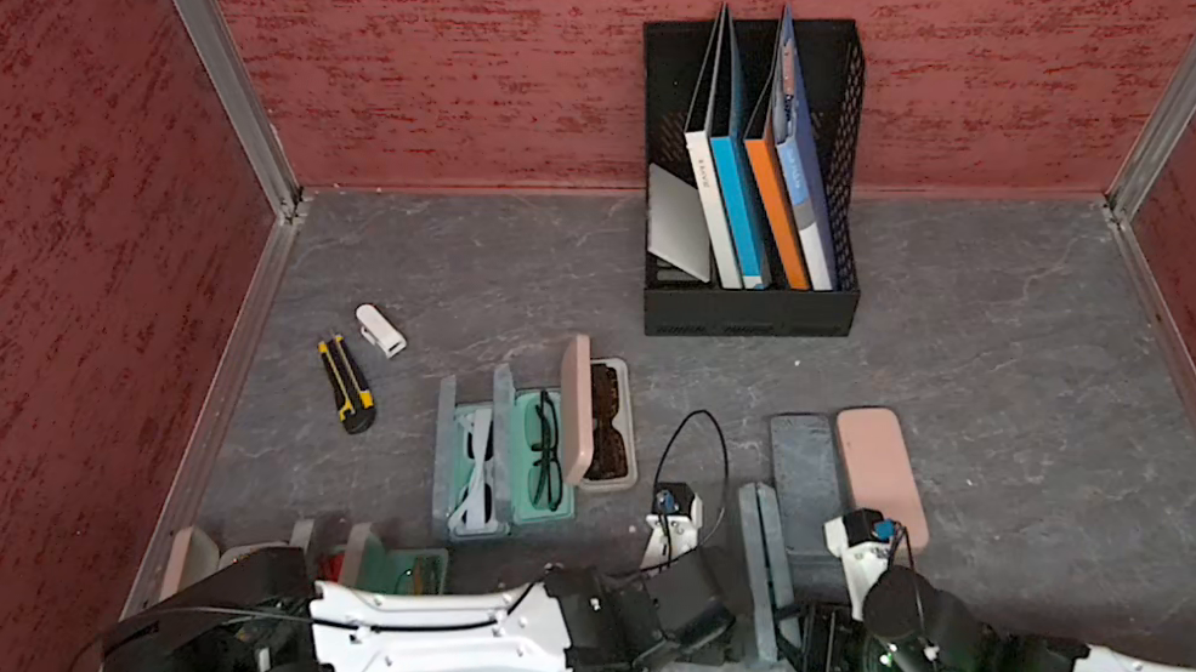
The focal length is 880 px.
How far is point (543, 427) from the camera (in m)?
0.978
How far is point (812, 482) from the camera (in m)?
0.924
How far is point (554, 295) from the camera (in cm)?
112.5
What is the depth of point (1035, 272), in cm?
115.3
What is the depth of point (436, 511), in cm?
85.2
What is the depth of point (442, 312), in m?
1.103
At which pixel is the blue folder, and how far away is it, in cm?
(814, 225), 94.5 cm
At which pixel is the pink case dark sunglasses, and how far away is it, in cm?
(598, 403), 100.8 cm
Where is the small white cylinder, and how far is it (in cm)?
(374, 328), 105.2 cm
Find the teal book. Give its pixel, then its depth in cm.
(752, 238), 97.1 cm
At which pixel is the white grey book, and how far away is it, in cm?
(726, 262), 100.0 cm
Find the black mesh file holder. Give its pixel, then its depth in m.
(672, 307), 1.041 m
